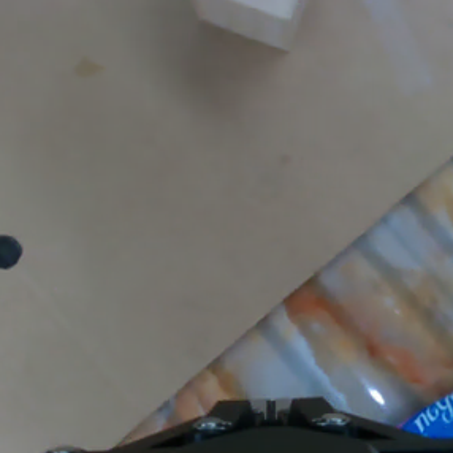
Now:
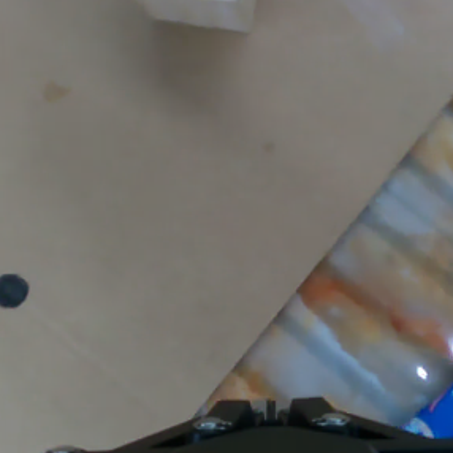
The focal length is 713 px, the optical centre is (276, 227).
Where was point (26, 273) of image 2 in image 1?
[21, 236]
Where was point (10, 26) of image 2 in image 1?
out of view
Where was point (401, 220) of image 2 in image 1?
[394, 253]
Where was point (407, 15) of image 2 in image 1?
[436, 64]
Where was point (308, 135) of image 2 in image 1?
[323, 156]
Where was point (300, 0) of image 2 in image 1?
[339, 30]
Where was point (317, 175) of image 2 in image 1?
[325, 195]
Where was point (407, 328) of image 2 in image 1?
[382, 356]
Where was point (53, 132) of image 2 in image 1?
[79, 105]
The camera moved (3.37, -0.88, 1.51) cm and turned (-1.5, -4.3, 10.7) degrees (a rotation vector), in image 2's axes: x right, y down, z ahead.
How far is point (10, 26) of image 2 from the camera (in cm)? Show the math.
Same point in image 1: out of view, so can't triangulate
Depth ≈ 43.5 cm
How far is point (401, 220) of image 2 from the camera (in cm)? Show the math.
Same point in image 1: (394, 253)
Lens distortion: small
Corrected for the turn = (394, 253) rotated by (1.5, 4.3, -10.7) degrees = (451, 207)
Shift in x = 451 - 401 = 50 px
Pixels from centre = 451 - 276 = 175 px
Depth = (focal length × move right - pixels from centre × move ahead) / shift = (713 × 3.37 - 175 × 1.51) / 50 = (2402.81 - 264.25) / 50 = 2138.56 / 50 = 42.8 cm
